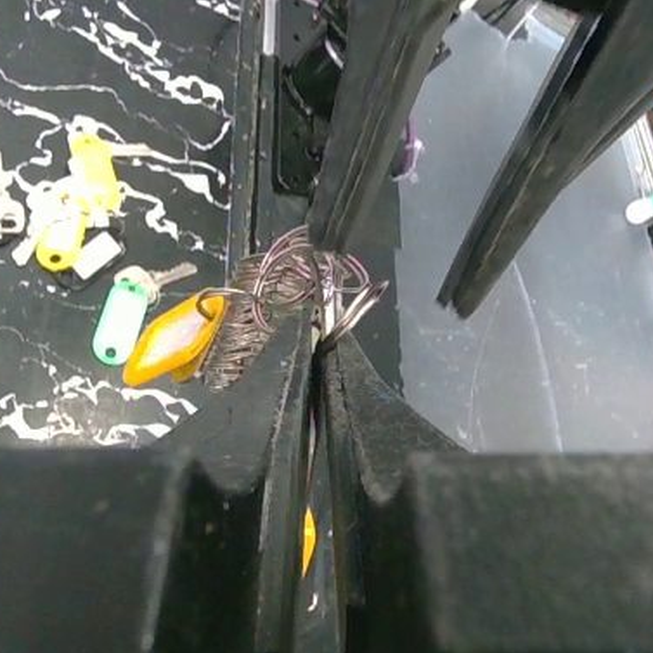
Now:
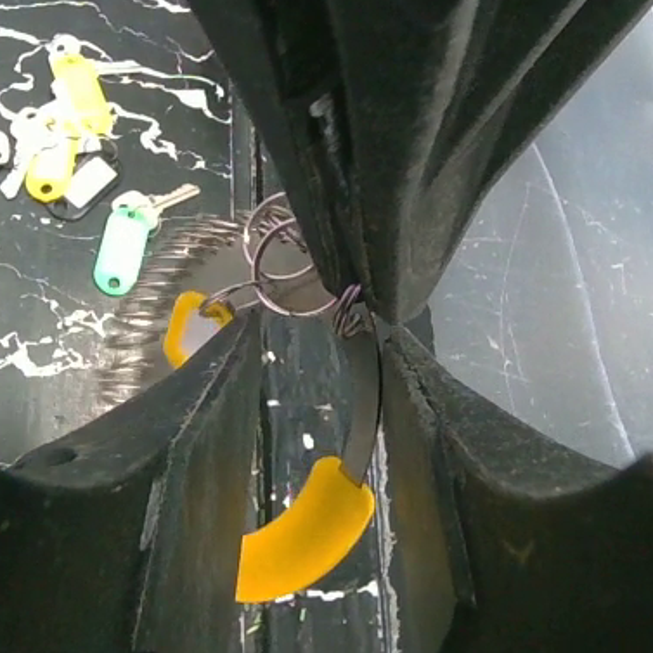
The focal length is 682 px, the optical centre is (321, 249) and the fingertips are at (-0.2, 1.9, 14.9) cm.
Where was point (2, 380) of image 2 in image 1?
out of view
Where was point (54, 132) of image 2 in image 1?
[67, 206]
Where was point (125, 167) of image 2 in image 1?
[129, 243]
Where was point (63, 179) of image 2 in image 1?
[71, 250]
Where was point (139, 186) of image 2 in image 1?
[141, 262]
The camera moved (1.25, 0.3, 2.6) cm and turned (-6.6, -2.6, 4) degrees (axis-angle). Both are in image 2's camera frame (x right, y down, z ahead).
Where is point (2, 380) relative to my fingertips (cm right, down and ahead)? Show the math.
Same point in image 1: out of view, so can't triangulate
Estimated depth ≈ 30.7 cm
Right of the camera ≈ -14.5 cm
Down from the camera ≈ 6.0 cm
From the fingertips = (right, down, depth) − fingertips = (-14.5, 6.0, 30.7) − (-0.2, 1.9, 14.9) = (-14.3, 4.1, 15.8) cm
If I closed now, would that point be between the fingertips? no
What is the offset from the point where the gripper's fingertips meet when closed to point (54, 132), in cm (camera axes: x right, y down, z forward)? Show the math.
Same point in image 1: (67, 206)
Lens distortion: small
With the camera's turn undone = (67, 206) rotated by (6.6, 2.6, -4) degrees = (94, 144)
Shift in x = 94 − 54 = 40 px
Pixels from centre = 94 − 321 = -227 px
Depth = (focal length × move right − pixels from centre × move ahead) / shift = (682 × 1.25 − (-227) × 2.6) / 40 = (852.5 − (-590.2)) / 40 = 1442.7 / 40 = 36.1 cm
Right of the camera = (x − centre x) × depth / focal length = (54 − 321) × 36.1 / 682 = -14.1 cm
Down from the camera = (y − centre y) × depth / focal length = (132 − 249) × 36.1 / 682 = -6.2 cm
From the fingertips = (right, down, depth) − fingertips = (-14.1, -6.2, 36.1) − (-0.2, 1.9, 14.9) = (-13.9, -8.1, 21.2) cm
If I closed now, would that point be between the fingertips? no
